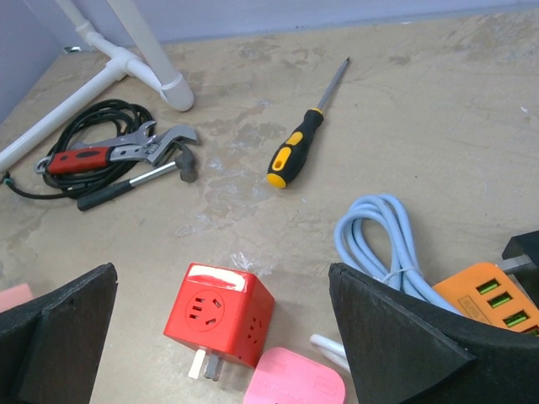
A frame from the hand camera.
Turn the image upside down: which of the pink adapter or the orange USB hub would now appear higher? the pink adapter
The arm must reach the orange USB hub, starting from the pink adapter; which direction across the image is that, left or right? right
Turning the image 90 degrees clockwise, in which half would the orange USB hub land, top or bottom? bottom
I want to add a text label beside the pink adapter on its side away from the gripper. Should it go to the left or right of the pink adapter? right
